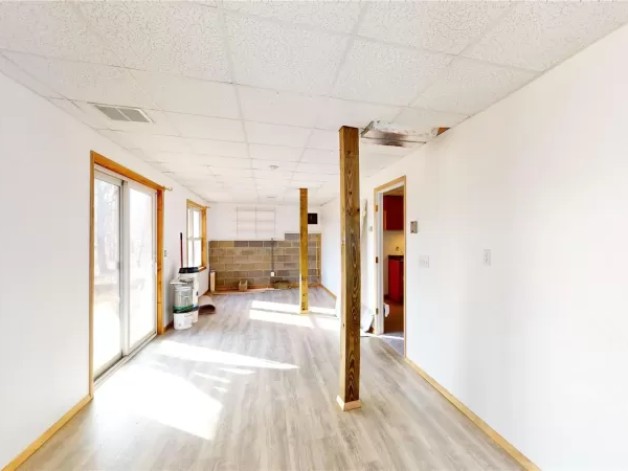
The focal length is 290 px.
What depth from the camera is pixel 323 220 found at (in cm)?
806

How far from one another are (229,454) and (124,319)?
7.50 ft

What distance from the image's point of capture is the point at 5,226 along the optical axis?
183 centimetres

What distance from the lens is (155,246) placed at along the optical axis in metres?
4.33

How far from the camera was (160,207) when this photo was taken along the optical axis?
433cm

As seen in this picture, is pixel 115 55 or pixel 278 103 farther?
pixel 278 103

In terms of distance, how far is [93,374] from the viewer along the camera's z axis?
113 inches

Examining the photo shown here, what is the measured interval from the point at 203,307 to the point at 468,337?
478 centimetres

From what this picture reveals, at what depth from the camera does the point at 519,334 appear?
5.60 feet

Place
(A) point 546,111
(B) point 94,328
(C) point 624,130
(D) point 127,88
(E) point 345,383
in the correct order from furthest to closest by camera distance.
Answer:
1. (B) point 94,328
2. (E) point 345,383
3. (D) point 127,88
4. (A) point 546,111
5. (C) point 624,130

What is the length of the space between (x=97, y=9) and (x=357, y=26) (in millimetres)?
1043

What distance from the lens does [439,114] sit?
210cm

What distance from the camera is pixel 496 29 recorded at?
1199 mm

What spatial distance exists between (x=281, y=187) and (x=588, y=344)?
184 inches

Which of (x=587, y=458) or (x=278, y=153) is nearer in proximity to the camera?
(x=587, y=458)

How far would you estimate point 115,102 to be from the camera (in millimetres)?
2087

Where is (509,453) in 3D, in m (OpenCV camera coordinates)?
(1.25, 1.39, 1.72)

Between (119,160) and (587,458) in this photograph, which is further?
(119,160)

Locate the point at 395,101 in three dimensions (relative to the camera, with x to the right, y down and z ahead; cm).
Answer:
(56, -91, 191)

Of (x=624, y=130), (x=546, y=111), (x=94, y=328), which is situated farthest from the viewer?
(x=94, y=328)

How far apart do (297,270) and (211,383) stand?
17.6ft

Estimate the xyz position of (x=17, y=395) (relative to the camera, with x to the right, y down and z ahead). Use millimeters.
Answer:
(-1710, 932, 1904)

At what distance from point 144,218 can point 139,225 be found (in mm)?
184
